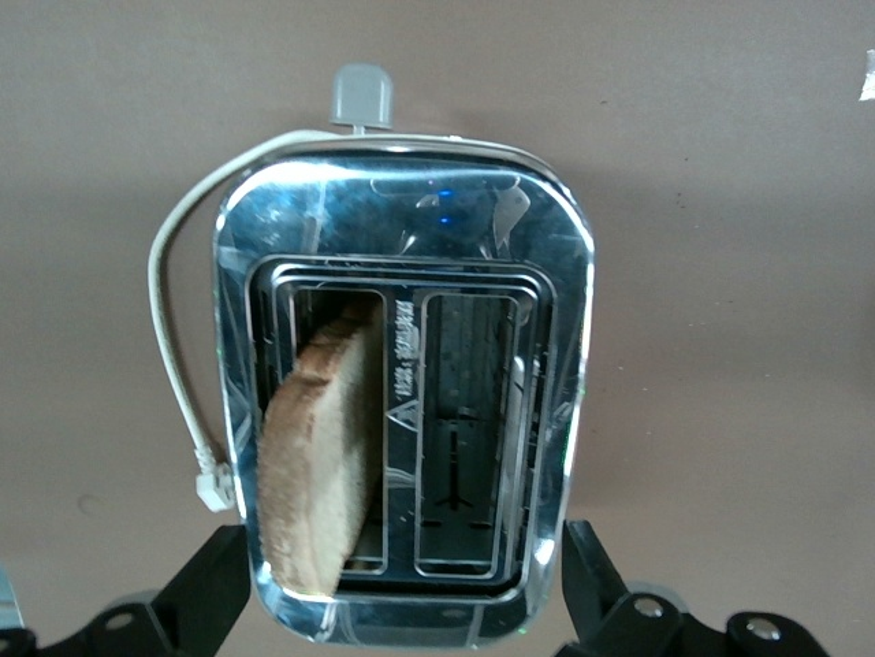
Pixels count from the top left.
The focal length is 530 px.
Question: how far r the fingers from the slice
Use m. Leave out the unit.
Answer: 0.053

